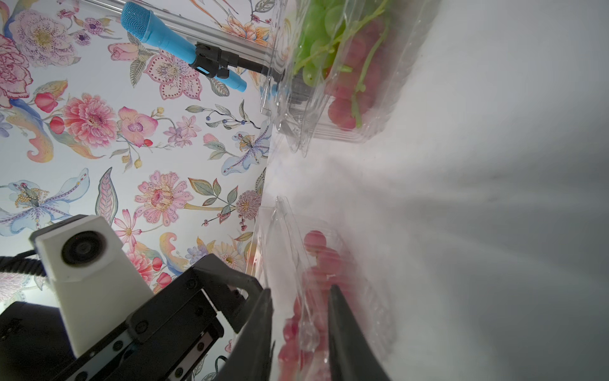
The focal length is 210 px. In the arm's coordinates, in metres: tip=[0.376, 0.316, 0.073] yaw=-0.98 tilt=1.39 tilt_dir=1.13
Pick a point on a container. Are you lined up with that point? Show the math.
Container: pixel (341, 57)
Spot straight below the gripper: (405, 308)
Error right in the picture: about 0.042 m (as if seen from straight overhead; perspective puts the point's pixel left of the landing spot)
Error up in the picture: about 0.118 m
Picture right, in the arm's axes = (cos(yaw), sin(yaw)) = (cos(-0.98), sin(-0.98)) = (0.557, -0.830)
Picture up, in the arm's axes = (-sin(yaw), cos(yaw)) = (0.830, 0.557)
Move = error right * picture right + error up * picture up = 0.042 * (0.557, -0.830) + 0.118 * (0.830, 0.557) = (0.121, 0.031) m
Target = tip + move = (0.376, 0.316) + (0.121, 0.031) = (0.497, 0.347) m
Distance to move = sqrt(0.121^2 + 0.031^2) = 0.125 m
Lined up (within 0.02 m)? 0.125 >= 0.02, so no
